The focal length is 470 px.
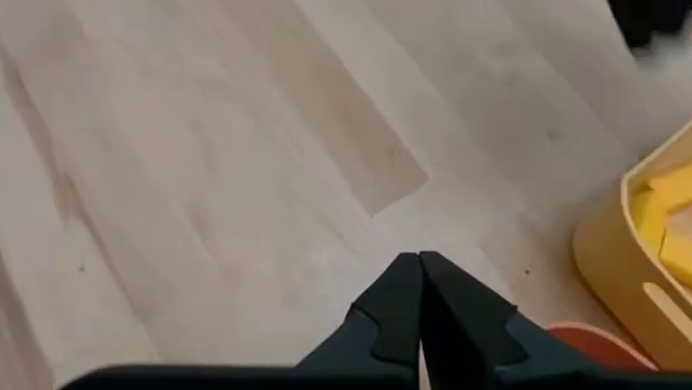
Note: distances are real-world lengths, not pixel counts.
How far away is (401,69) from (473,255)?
14.1cm

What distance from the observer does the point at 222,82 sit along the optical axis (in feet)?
1.03

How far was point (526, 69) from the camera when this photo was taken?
33.7cm

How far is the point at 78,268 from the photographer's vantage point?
264mm

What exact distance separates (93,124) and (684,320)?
345 mm

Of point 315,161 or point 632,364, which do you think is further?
point 315,161

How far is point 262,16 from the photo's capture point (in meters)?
0.34

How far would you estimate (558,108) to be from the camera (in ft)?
1.07

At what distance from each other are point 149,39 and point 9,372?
0.700ft

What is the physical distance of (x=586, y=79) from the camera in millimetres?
338

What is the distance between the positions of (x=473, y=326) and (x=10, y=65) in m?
0.35

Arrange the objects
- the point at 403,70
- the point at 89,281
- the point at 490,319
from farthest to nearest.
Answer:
the point at 403,70
the point at 89,281
the point at 490,319

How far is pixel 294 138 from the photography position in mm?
303

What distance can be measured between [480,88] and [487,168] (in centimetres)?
6.4

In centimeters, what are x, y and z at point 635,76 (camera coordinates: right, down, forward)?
(22.5, -9.2, 34.3)

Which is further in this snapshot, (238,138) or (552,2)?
(552,2)

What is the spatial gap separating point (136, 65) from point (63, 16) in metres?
0.07

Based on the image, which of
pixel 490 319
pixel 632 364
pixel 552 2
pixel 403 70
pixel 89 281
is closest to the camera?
pixel 490 319

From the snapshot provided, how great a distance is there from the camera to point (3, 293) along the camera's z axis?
0.841 ft

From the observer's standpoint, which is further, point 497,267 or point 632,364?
point 497,267

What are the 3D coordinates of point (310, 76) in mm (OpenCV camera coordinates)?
(-24, -81, 321)

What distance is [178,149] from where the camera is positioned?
0.29 metres

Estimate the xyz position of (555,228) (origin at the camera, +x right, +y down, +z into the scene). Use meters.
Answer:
(0.135, 0.022, 0.291)
